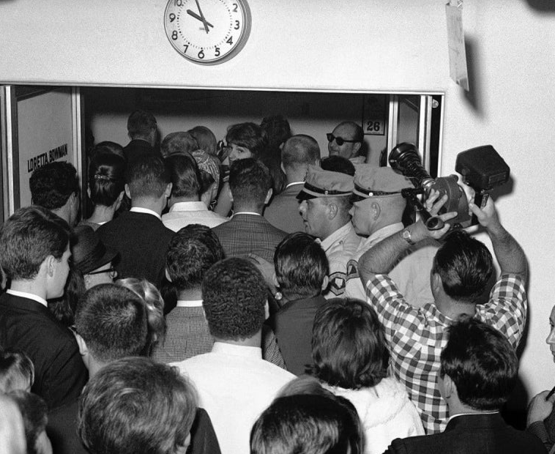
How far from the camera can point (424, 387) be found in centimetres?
287

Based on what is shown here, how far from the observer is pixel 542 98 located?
4180 mm

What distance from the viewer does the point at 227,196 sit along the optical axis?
5773 millimetres

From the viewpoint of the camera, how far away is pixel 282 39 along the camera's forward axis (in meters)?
4.20

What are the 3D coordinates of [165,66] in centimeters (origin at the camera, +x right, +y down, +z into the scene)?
(-57, -83, 426)

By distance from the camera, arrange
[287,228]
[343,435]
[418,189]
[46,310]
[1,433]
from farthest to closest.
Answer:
[287,228], [418,189], [46,310], [343,435], [1,433]

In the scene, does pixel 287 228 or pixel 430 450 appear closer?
pixel 430 450

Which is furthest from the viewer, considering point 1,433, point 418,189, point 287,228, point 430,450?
point 287,228

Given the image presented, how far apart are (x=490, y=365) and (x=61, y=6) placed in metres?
2.97

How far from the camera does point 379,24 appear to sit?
416 cm

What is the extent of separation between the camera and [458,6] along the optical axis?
3591mm

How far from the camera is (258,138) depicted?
5.98 meters

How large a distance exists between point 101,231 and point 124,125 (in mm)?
5002

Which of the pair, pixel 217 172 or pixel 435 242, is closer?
pixel 435 242

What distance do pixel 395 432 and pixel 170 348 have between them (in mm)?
926

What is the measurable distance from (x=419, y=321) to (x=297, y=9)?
6.39ft

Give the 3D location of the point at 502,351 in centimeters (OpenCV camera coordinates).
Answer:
(64, 35, 236)

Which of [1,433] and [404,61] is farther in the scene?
[404,61]

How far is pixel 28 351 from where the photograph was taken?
2.72 m

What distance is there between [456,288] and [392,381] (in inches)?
19.9

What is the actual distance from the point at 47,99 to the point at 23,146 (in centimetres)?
62

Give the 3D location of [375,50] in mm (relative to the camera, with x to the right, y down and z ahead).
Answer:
(493, -887, 4180)

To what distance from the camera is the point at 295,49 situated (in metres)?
4.20
